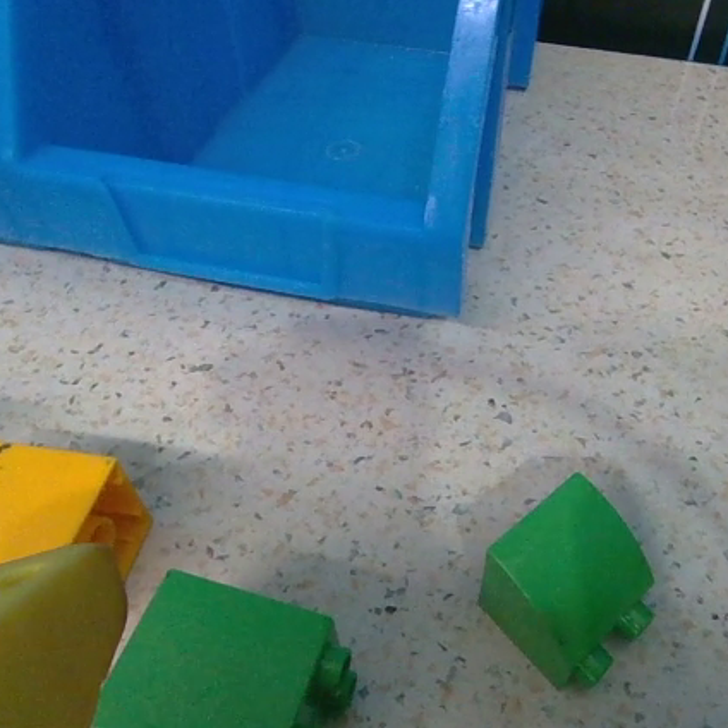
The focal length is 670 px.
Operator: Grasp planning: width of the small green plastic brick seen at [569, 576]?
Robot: About 3.8 centimeters.
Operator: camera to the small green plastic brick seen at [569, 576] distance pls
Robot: Roughly 15.0 centimeters from the viewpoint.
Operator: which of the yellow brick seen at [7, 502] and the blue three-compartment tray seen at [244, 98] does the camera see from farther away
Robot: The farther one is the blue three-compartment tray.
